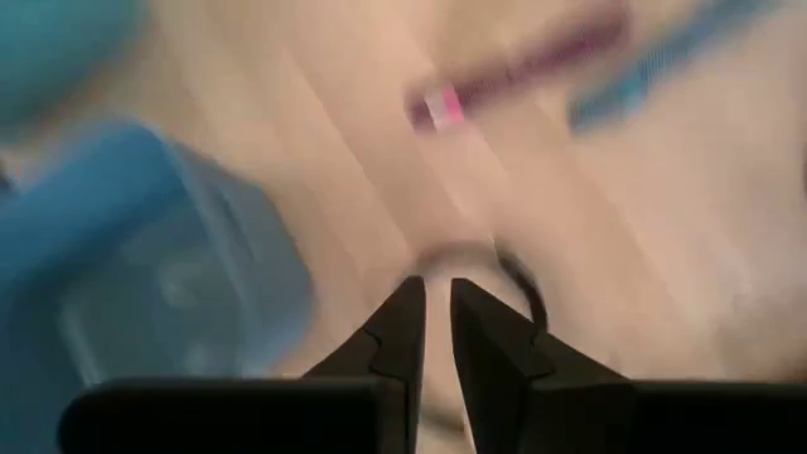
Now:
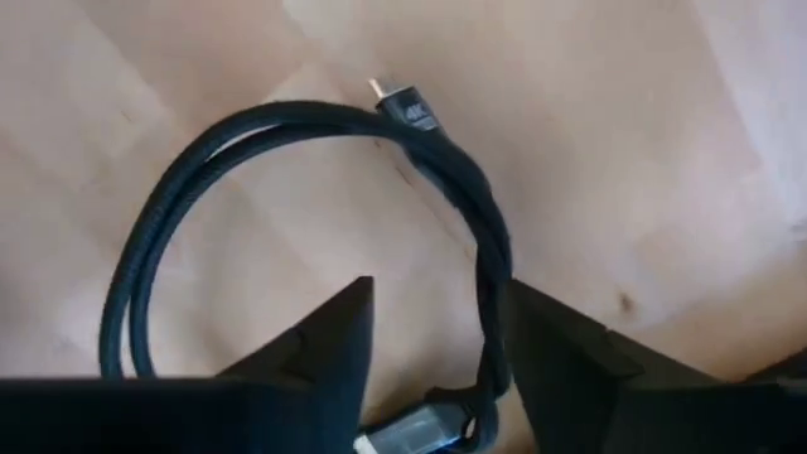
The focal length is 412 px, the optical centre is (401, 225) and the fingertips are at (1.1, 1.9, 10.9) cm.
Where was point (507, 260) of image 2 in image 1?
[545, 322]
